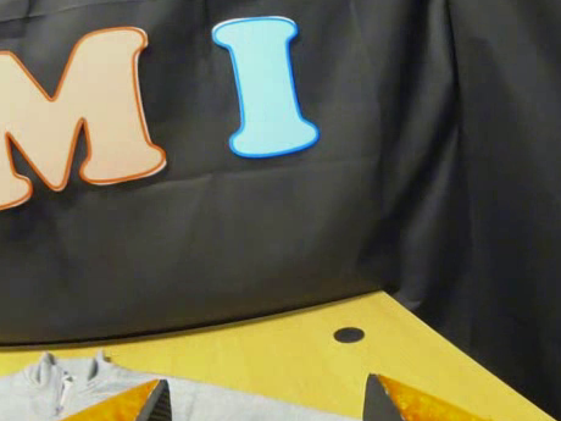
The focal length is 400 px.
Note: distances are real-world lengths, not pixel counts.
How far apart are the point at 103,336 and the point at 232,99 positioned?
0.527 m

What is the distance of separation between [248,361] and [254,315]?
15.2cm

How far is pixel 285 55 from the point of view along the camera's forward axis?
2.307ft

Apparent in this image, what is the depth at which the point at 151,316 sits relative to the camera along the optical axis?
628 millimetres

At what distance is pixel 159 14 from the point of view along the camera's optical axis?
1.979 feet

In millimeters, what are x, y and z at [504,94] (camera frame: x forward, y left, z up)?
(772, -523, 308)

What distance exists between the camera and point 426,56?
85.1 centimetres

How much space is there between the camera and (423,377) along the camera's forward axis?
460 millimetres

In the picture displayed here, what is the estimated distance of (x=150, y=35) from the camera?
0.600 m

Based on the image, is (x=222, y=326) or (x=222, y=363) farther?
(x=222, y=326)

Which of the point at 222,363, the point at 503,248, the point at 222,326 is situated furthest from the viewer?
the point at 503,248

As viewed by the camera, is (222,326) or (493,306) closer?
(222,326)

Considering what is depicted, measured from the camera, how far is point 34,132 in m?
0.538

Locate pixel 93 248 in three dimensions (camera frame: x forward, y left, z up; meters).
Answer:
(0.588, 0.306, -0.069)

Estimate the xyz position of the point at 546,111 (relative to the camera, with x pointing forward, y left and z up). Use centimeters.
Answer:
(68.1, -57.7, 24.5)

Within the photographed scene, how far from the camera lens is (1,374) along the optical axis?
0.498 meters

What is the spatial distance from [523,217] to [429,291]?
0.293 meters

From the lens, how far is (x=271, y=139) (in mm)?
690

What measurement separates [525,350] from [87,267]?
3.164 feet

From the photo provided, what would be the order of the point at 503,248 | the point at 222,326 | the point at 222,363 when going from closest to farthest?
the point at 222,363, the point at 222,326, the point at 503,248

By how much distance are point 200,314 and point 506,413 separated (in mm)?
520

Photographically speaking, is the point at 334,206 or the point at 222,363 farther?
the point at 334,206

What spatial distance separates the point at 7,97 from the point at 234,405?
2.092 feet
